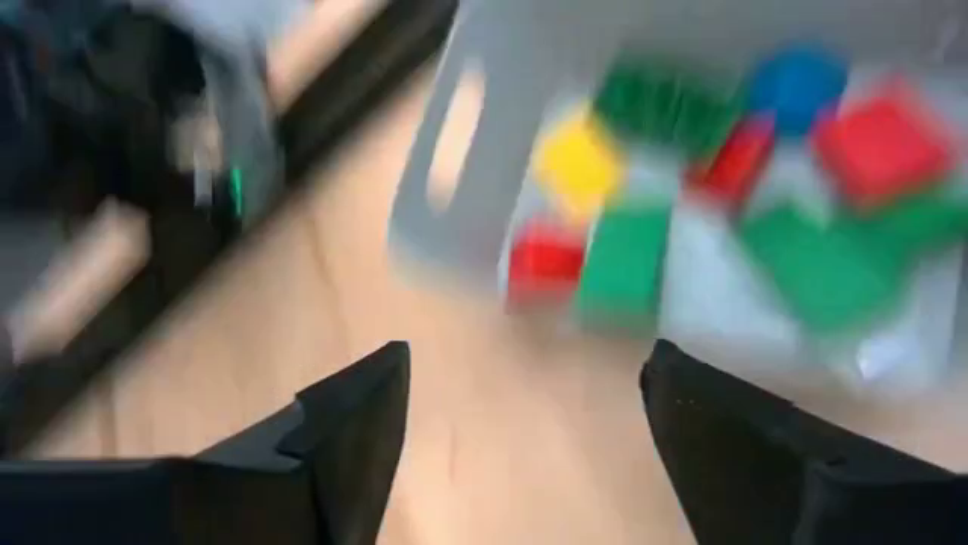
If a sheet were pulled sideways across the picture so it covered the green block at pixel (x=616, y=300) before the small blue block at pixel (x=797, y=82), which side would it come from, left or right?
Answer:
left
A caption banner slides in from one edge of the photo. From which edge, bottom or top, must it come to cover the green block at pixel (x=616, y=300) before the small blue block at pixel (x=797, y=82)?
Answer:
bottom
